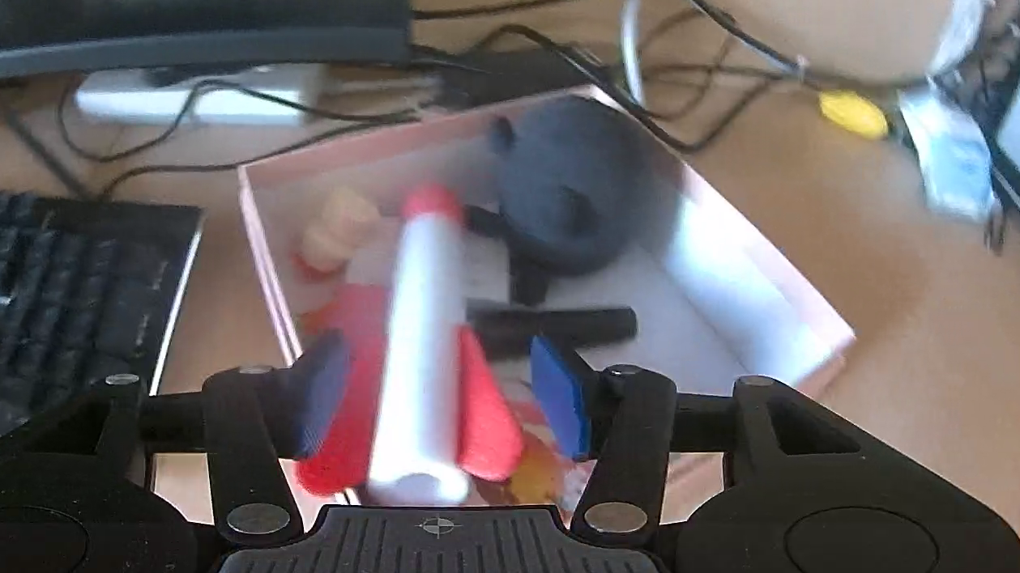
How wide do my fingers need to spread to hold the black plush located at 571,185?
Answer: About 64 millimeters
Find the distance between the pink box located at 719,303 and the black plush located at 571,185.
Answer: About 101 millimeters
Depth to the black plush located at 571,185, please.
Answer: About 249 millimeters
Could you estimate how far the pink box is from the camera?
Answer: About 268 millimeters
